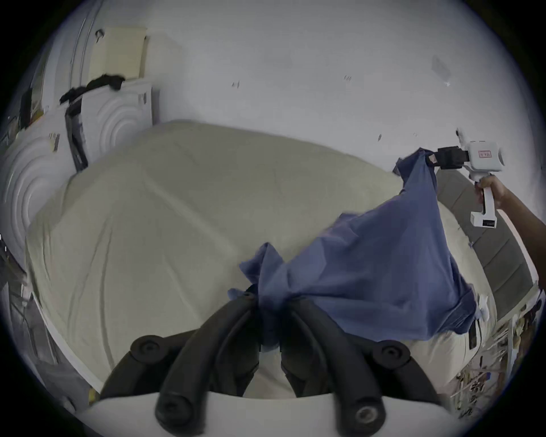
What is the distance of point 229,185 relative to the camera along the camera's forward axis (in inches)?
14.98

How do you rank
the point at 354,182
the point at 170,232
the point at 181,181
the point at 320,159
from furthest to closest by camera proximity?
the point at 320,159, the point at 354,182, the point at 181,181, the point at 170,232

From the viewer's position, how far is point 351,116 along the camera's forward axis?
0.781 metres

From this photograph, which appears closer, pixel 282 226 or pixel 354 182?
pixel 282 226

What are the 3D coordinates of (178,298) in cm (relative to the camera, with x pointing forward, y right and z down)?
(18.1, -13.1, 11.0)

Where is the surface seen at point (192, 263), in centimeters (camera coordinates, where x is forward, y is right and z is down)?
(22.4, -12.5, 6.8)

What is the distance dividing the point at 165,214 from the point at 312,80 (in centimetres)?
98.1

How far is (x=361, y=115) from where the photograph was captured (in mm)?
761

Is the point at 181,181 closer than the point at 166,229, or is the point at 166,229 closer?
the point at 166,229

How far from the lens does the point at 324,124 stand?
84.8 cm

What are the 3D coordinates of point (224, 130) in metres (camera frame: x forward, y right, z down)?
(0.758, -0.263, -0.475)

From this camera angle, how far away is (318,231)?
0.325 m

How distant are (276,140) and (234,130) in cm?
25.5

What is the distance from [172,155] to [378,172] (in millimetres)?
998

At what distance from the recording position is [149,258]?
0.686ft

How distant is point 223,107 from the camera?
83.8cm

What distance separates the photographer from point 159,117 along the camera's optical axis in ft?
2.879

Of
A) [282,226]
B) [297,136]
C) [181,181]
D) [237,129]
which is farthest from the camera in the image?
[297,136]

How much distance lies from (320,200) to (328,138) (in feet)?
2.330

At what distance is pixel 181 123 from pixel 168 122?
11.7 centimetres

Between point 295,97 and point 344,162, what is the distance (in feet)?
1.588

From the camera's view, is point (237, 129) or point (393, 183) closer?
point (393, 183)

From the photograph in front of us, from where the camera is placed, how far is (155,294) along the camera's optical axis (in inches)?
6.86
